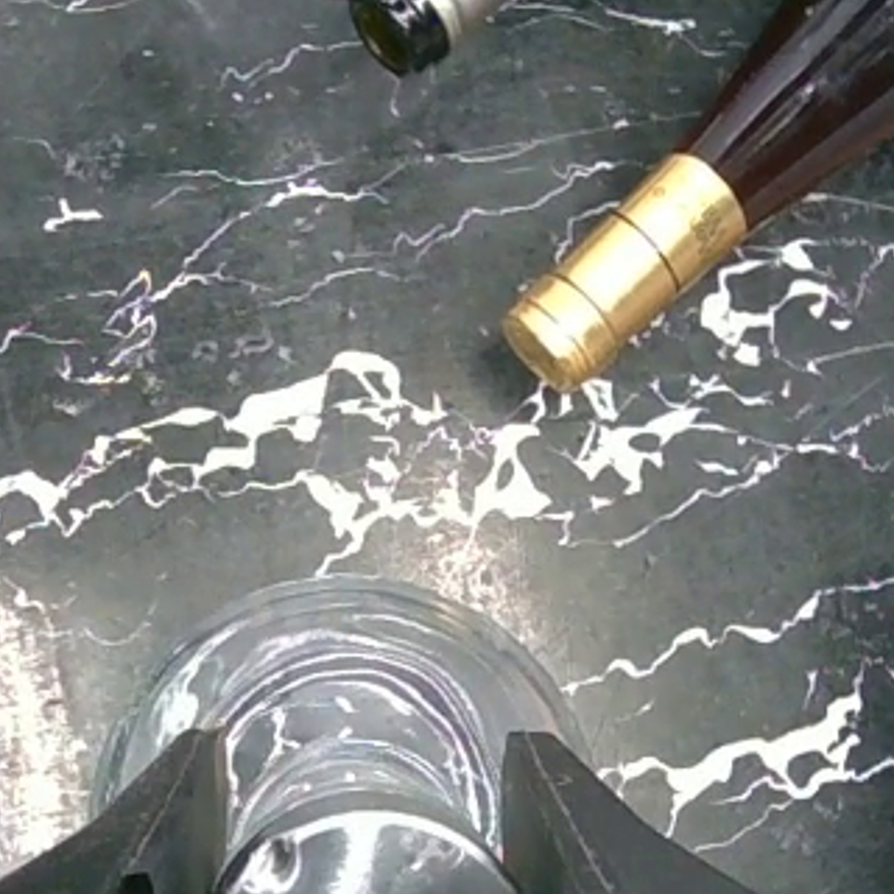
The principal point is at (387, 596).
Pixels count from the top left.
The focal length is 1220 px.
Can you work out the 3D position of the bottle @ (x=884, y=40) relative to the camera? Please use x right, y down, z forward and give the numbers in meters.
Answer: (0.128, -0.143, 0.310)
